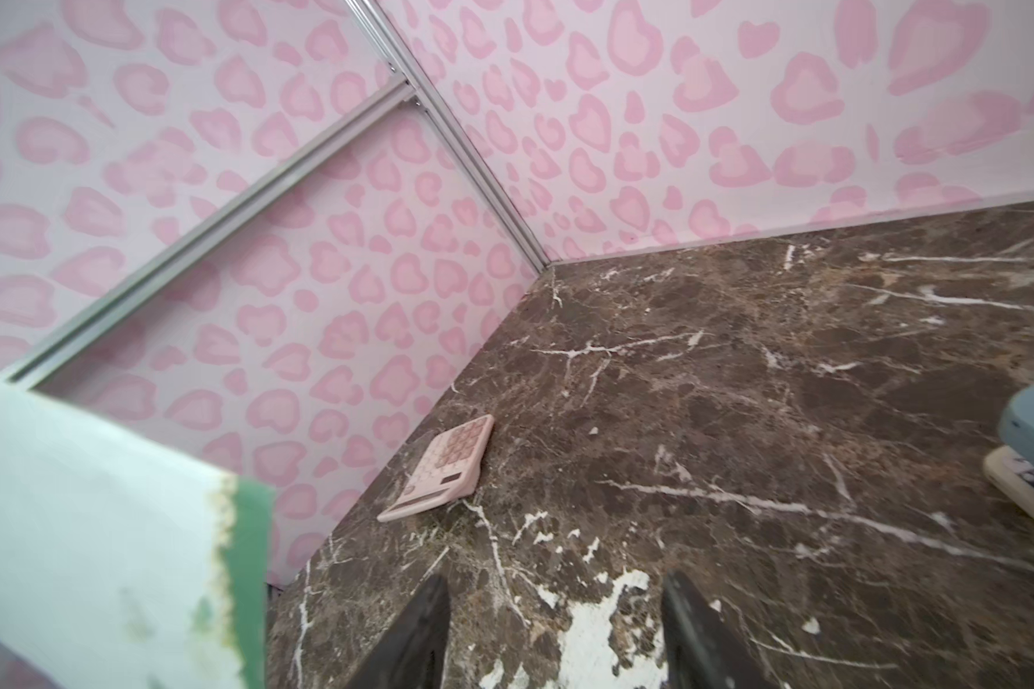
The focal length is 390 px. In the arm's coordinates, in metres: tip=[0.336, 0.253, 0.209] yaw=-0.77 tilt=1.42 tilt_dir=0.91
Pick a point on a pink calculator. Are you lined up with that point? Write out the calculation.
Pink calculator: at (445, 479)
Going straight down, the gripper lands: below the image
Error right in the image ≈ -0.280 m
Error up in the image ≈ 0.236 m
Image right, in the arm's axes = (cos(yaw), sin(yaw)) = (cos(-0.77), sin(-0.77)) = (0.718, -0.696)
Image up, in the arm's axes = (-sin(yaw), cos(yaw)) = (0.696, 0.718)
Move = error right * image right + error up * image up = -0.280 * (0.718, -0.696) + 0.236 * (0.696, 0.718) = (-0.037, 0.364) m
Goal = tip + move = (0.336, 0.253) + (-0.037, 0.364) = (0.299, 0.617) m
Distance to move = sqrt((-0.037)^2 + 0.364^2) = 0.366 m
Lined up (within 0.02 m)? 0.366 >= 0.02, so no
